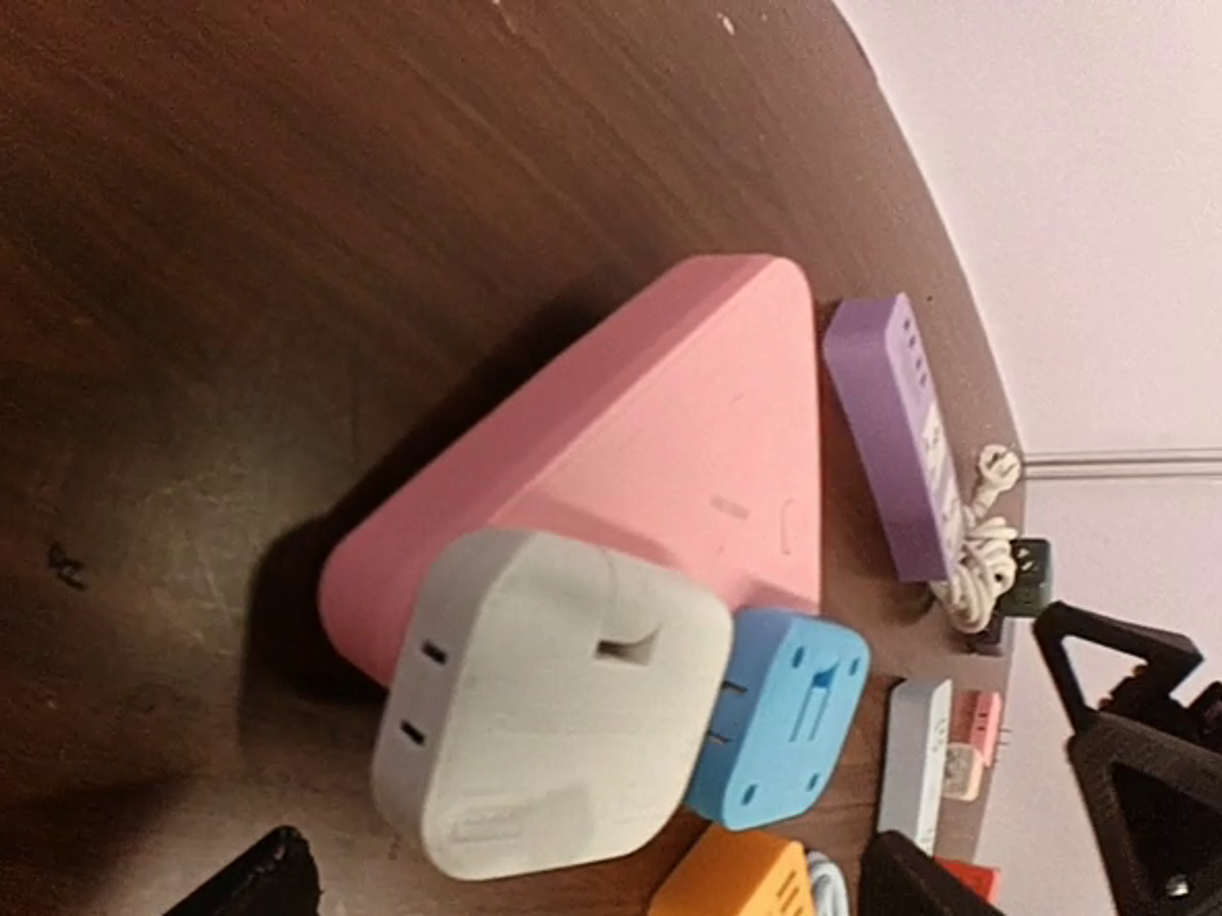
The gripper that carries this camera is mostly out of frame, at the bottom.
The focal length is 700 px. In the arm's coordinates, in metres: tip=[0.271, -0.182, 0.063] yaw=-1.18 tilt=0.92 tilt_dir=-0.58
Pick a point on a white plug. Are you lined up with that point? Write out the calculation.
White plug: at (544, 704)
Where the gripper would land, going straight down: (519, 847)
Gap right in the picture ≈ 0.002 m
Gap up in the picture ≈ 0.024 m
Picture right, in the arm's axes = (cos(yaw), sin(yaw)) = (cos(-1.18), sin(-1.18)) = (0.381, -0.925)
Picture up, in the arm's axes = (-sin(yaw), cos(yaw)) = (0.925, 0.381)
Move = gap right × picture right + gap up × picture up = 0.002 × (0.381, -0.925) + 0.024 × (0.925, 0.381) = (0.023, 0.007) m
New position = tip + move = (0.271, -0.182) + (0.023, 0.007) = (0.294, -0.175) m
Length of the move = √(0.023² + 0.007²) = 0.024 m
Lined up (within 0.02 m)? 0.024 ≥ 0.02, so no
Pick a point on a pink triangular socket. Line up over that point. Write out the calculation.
Pink triangular socket: at (664, 433)
Where the gripper would land, going straight down: (519, 847)
Gap right in the picture ≈ 0.039 m
Gap up in the picture ≈ 0.071 m
Picture right, in the arm's axes = (cos(yaw), sin(yaw)) = (cos(-1.18), sin(-1.18)) = (0.381, -0.925)
Picture up, in the arm's axes = (-sin(yaw), cos(yaw)) = (0.925, 0.381)
Move = gap right × picture right + gap up × picture up = 0.039 × (0.381, -0.925) + 0.071 × (0.925, 0.381) = (0.081, -0.009) m
New position = tip + move = (0.271, -0.182) + (0.081, -0.009) = (0.352, -0.191) m
Length of the move = √(0.081² + (-0.009)²) = 0.081 m
Already lined up (within 0.02 m)? 0.081 ≥ 0.02, so no
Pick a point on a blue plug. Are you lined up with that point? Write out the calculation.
Blue plug: at (782, 716)
Where the gripper would land, going straight down: (519, 847)
Gap right in the picture ≈ 0.082 m
Gap up in the picture ≈ 0.007 m
Picture right, in the arm's axes = (cos(yaw), sin(yaw)) = (cos(-1.18), sin(-1.18)) = (0.381, -0.925)
Picture up, in the arm's axes = (-sin(yaw), cos(yaw)) = (0.925, 0.381)
Move = gap right × picture right + gap up × picture up = 0.082 × (0.381, -0.925) + 0.007 × (0.925, 0.381) = (0.038, -0.073) m
New position = tip + move = (0.271, -0.182) + (0.038, -0.073) = (0.309, -0.255) m
Length of the move = √(0.038² + (-0.073)²) = 0.082 m
Lined up (within 0.02 m)? 0.082 ≥ 0.02, so no
